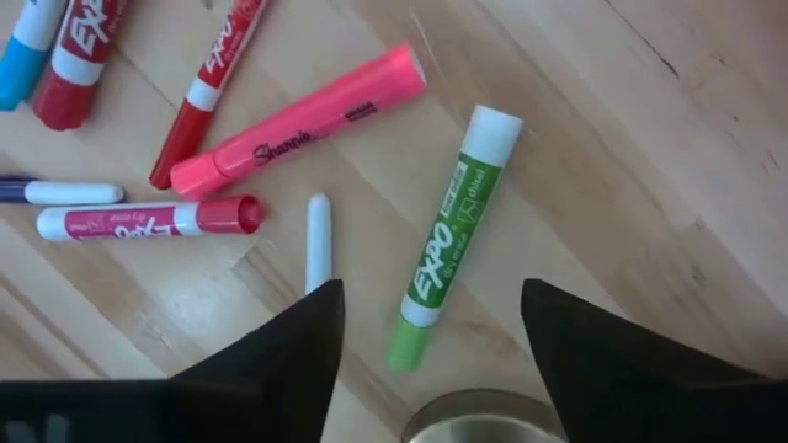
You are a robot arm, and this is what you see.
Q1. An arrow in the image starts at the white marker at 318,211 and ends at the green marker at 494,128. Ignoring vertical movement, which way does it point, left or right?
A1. Right.

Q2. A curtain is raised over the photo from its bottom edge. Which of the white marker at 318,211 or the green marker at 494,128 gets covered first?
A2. The white marker.

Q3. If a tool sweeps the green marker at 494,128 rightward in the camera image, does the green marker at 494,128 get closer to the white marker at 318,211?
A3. No.

